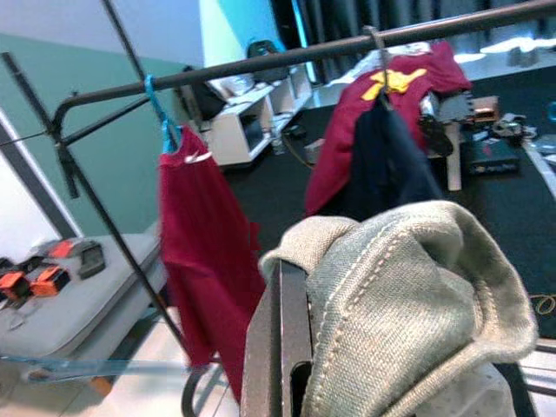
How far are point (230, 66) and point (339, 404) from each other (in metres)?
0.45

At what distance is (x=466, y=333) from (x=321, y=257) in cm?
3.5

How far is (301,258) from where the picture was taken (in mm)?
88

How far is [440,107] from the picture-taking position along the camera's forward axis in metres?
1.43

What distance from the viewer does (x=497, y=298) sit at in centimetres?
9.6

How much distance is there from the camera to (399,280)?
2.83 inches

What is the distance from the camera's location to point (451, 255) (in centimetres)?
8.4

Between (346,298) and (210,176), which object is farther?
(210,176)

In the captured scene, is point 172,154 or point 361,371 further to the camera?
point 172,154

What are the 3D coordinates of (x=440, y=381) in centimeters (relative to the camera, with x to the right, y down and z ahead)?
(3.1, 3.4, 6.5)

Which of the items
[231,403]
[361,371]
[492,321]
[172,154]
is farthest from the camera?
[231,403]

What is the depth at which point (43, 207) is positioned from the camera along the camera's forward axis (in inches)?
58.40

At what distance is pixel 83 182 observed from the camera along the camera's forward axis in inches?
29.19

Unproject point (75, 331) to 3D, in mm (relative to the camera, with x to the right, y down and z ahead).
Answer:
(-566, 367, 986)

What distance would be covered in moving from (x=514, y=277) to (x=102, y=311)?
1195mm

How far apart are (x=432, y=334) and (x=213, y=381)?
1.21 metres

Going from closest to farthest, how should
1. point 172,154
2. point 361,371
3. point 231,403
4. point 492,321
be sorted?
point 361,371, point 492,321, point 172,154, point 231,403

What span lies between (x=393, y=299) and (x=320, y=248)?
0.03 meters

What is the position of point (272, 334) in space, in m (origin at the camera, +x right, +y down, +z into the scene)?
(-0.001, 0.027, 0.072)

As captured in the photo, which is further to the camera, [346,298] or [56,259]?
[56,259]

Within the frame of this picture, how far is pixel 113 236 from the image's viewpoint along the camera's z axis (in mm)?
785

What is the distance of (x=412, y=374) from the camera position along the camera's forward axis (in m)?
0.06

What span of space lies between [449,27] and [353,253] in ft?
1.28
